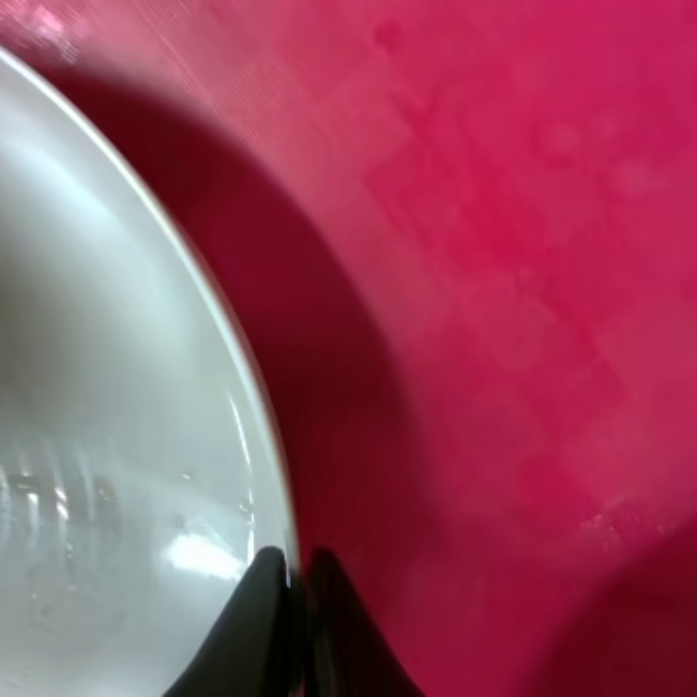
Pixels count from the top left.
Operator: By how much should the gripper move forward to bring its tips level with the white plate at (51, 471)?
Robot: Roughly 27 mm
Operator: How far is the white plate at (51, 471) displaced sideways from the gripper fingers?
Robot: Left 47 mm
